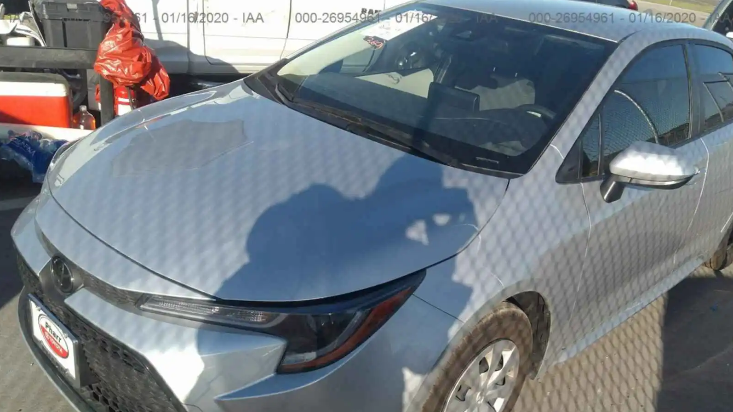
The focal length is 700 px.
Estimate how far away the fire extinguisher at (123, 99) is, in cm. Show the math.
Endpoints: (94, 93), (152, 100)
Actual span: about 38.8 cm
Apparent span = sqrt((152 - 94)^2 + (100 - 93)^2) = 58 px
Depth = focal length * actual span / apparent span = 700 * 38.8 / 58 = 468.3 cm
